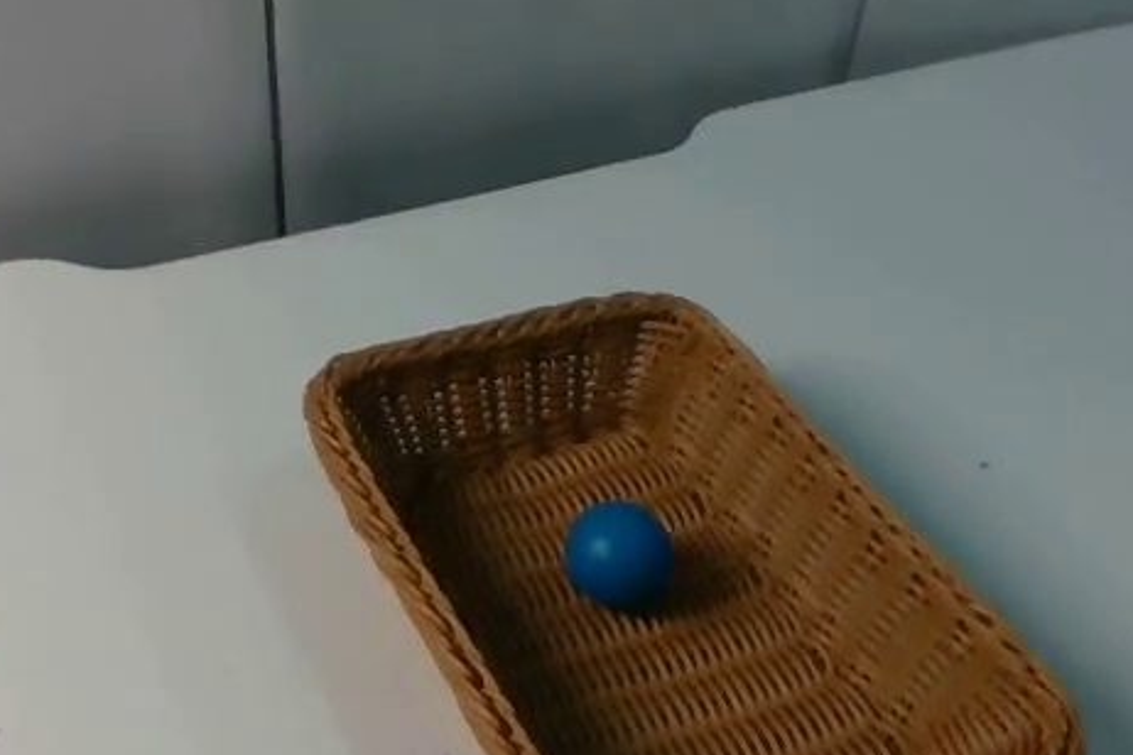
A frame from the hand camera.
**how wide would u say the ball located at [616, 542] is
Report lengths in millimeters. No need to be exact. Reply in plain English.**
That'd be about 43 millimeters.

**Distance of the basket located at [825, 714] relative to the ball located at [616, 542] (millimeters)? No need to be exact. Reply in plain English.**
roughly 104 millimeters

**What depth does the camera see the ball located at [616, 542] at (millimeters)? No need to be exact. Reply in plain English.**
Looks like 590 millimeters.

